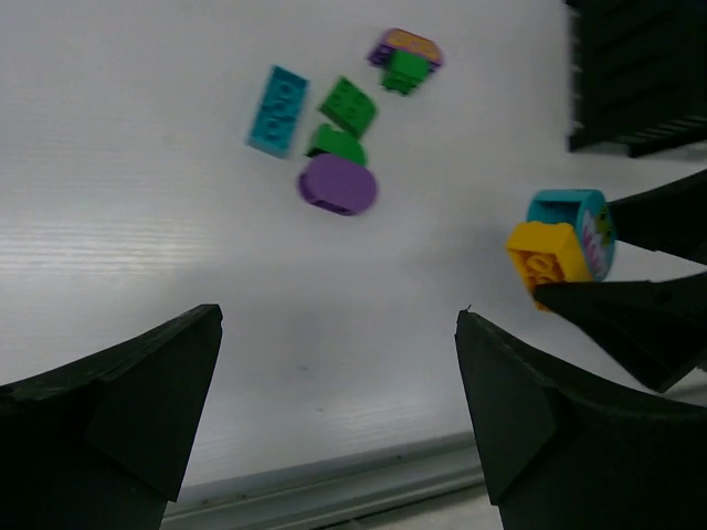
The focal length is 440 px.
<question>If the fingertips moved straight toward the green brick at [347, 105] and could travel 200 mm, would they fall short of it?
a) Yes
b) No</question>
<answer>a</answer>
<question>The direction from the green brick at [347, 105] to the purple lego at [339, 187] in the image: down or up?
a) up
b) down</question>
<answer>b</answer>
